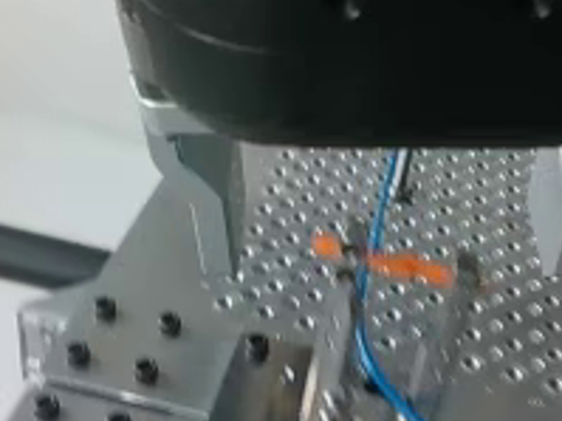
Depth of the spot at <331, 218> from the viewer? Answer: Around 47.4 cm
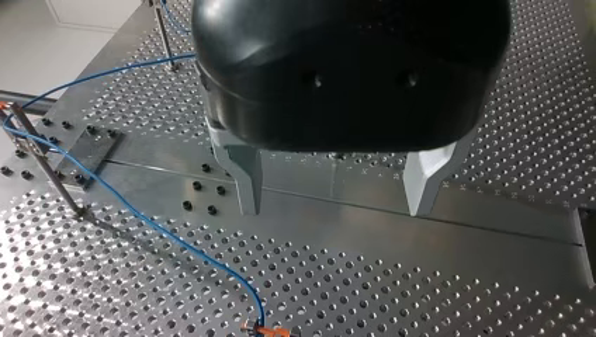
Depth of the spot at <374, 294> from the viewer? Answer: Around 43.7 cm
